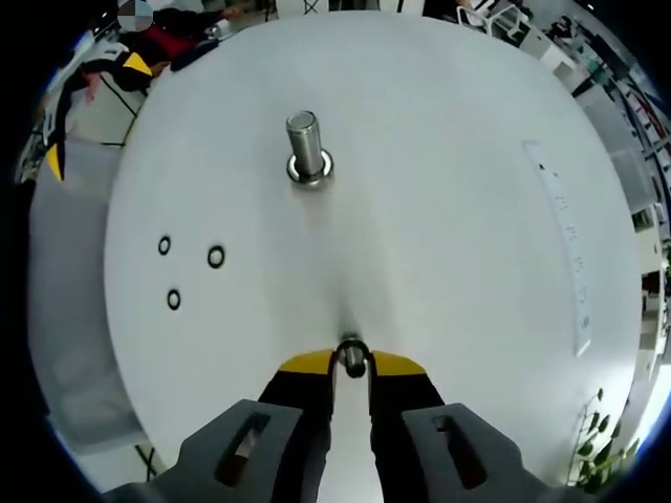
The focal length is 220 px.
Between the small bolt near [353, 355] and the spot at [511, 284], the one lying at greater depth is the spot at [511, 284].
The estimated depth of the large upright bolt near [305, 147] from the camera is 12.4 centimeters.
The spot at [507, 156] sits 18.5 centimeters from the camera.
The range from the camera to the spot at [321, 210] is 16.8 centimeters.
